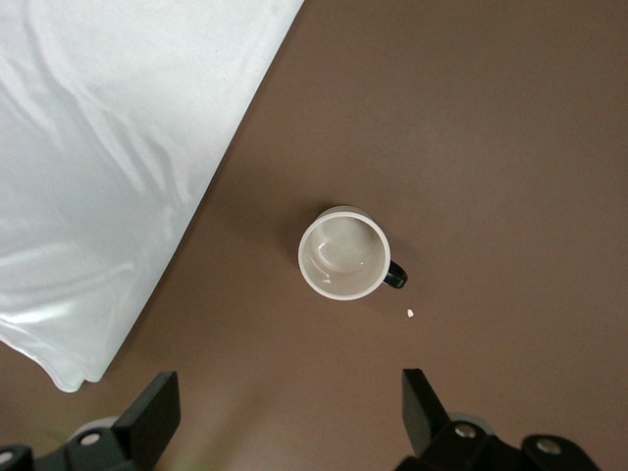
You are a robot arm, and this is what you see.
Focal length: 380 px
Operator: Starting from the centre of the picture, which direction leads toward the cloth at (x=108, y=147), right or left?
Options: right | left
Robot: left
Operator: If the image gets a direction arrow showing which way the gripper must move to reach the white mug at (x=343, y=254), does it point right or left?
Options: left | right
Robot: right
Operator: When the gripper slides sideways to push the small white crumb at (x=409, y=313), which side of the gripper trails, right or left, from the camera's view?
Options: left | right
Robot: left
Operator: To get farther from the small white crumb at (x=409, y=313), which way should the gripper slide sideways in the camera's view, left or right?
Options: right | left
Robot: left
